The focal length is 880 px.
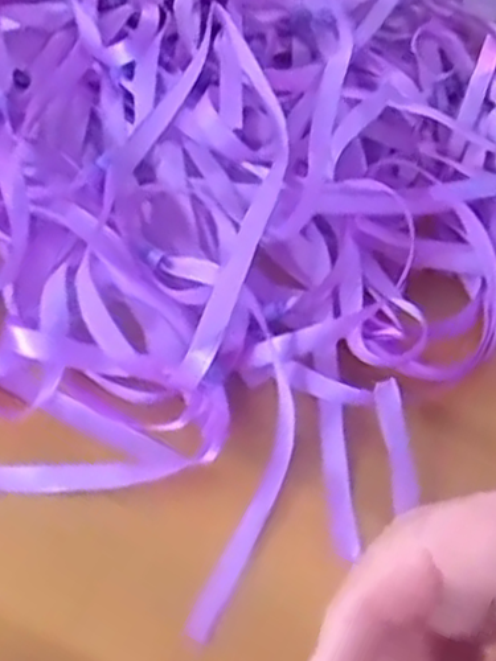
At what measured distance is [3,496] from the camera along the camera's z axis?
12.88 inches

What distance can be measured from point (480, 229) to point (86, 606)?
0.217 m

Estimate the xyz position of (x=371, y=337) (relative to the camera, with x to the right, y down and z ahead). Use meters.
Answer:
(0.050, 0.003, 0.349)

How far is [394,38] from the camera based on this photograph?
455mm

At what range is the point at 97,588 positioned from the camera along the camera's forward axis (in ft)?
1.013

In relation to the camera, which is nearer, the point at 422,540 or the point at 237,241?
the point at 422,540

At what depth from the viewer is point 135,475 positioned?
33.2cm

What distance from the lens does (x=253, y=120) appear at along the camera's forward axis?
40.3cm

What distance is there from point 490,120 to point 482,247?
0.276ft

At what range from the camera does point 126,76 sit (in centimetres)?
40.1

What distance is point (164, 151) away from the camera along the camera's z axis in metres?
0.381

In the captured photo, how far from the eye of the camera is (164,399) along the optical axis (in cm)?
34.5

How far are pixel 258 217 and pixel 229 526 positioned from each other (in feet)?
0.410

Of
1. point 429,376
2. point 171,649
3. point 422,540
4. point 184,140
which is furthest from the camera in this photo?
point 184,140

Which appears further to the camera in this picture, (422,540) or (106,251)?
(106,251)

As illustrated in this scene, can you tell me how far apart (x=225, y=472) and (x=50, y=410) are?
72 millimetres

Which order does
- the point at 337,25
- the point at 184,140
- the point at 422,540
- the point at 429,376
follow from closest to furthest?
the point at 422,540 < the point at 429,376 < the point at 184,140 < the point at 337,25

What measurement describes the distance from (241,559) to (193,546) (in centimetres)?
1.8

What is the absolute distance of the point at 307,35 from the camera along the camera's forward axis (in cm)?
44.5

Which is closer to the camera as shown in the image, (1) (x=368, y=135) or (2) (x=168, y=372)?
(2) (x=168, y=372)

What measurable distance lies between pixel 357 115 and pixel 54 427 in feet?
0.619

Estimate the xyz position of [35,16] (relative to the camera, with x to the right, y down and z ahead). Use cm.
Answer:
(-10.7, -15.9, 45.7)

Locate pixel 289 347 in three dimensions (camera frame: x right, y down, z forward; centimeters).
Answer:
(1.6, 0.7, 34.3)
